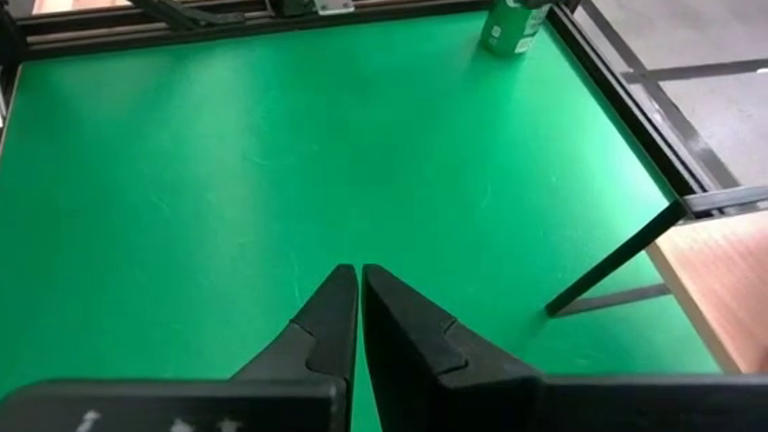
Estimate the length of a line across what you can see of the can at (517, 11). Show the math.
Physical size ≈ 6.5 cm
Endpoints: (493, 3), (544, 21)
Size in pixels = √((544 − 493)² + (21 − 3)²) = 54 px
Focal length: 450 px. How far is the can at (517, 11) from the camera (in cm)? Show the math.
Distance from the camera = focal length × physical size / size in pixels = 450 × 6.5 / 54 = 54.2 cm
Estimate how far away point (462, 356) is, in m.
0.063
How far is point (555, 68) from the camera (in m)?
0.578
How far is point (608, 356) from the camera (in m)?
0.384
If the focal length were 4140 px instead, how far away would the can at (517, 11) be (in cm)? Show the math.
Distance from the camera = focal length × physical size / size in pixels = 4140 × 6.5 / 54 = 498.3 cm
